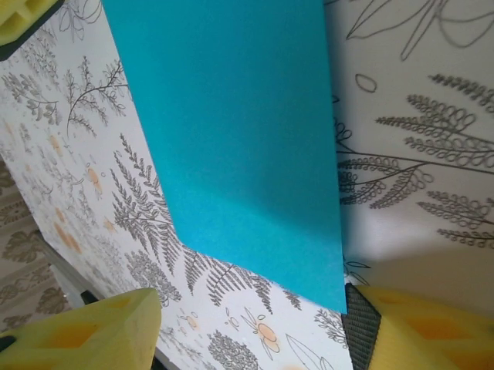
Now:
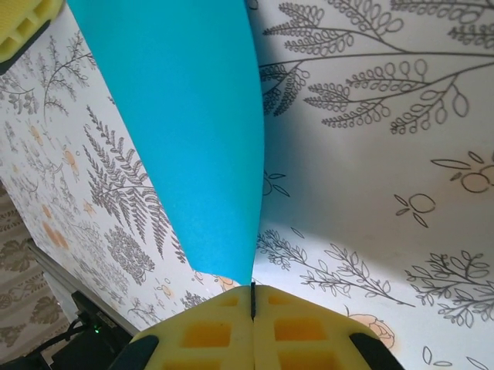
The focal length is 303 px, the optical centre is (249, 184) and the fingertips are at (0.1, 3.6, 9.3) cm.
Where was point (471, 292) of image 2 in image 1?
out of view
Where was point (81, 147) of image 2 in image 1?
[108, 170]
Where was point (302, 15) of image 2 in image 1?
[441, 115]
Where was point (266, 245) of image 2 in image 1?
[327, 322]
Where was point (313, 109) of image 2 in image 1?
[428, 216]
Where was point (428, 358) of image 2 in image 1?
out of view
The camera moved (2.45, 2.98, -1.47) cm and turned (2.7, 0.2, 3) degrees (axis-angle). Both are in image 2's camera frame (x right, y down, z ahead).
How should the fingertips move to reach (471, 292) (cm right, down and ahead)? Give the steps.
In image 1: out of view, so can't triangulate
Depth ≈ 7.9 cm
Right of the camera = (x - centre x) * depth / focal length = (471 - 249) * 7.9 / 303 = 5.8 cm
Down from the camera = (y - centre y) * depth / focal length = (292 - 184) * 7.9 / 303 = 2.8 cm
From the fingertips = (right, down, depth) - fingertips = (5.8, 2.8, 7.9) - (0.1, 3.6, 9.3) = (5.7, -0.8, -1.4) cm
Is that point where the fingertips would close? no
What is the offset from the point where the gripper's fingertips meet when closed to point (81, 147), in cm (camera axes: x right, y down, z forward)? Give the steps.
In image 1: (108, 170)
Lens distortion: small
Without the rotation = (108, 170) rotated by (-2.7, -0.2, -3) degrees = (107, 192)
Disparity in y = 192 - 147 = 45 px
Pixels from centre = 192 - 184 = 8 px
Depth = (focal length * move down - pixels from centre * move ahead) / disparity = (303 * 2.98 - 8 * (-1.47)) / 45 = (902.94 - (-11.76)) / 45 = 914.7 / 45 = 20.3 cm
Right of the camera = (x - centre x) * depth / focal length = (81 - 249) * 20.3 / 303 = -11.3 cm
Down from the camera = (y - centre y) * depth / focal length = (147 - 184) * 20.3 / 303 = -2.5 cm
From the fingertips = (right, down, depth) - fingertips = (-11.3, -2.5, 20.3) - (0.1, 3.6, 9.3) = (-11.4, -6.1, 11.0) cm
Is that point where the fingertips would close? no
